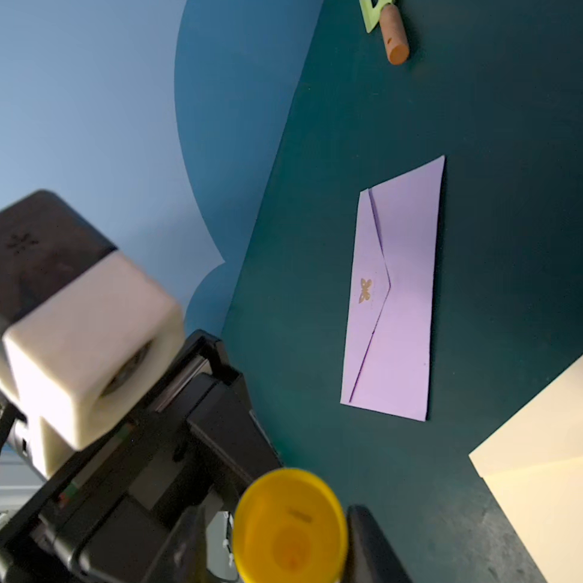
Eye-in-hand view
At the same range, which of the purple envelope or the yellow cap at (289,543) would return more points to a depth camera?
the purple envelope
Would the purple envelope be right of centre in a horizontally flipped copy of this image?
no
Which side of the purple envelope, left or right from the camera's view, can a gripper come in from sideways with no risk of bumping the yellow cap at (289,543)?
right
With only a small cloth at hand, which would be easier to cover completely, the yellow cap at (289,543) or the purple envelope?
the yellow cap
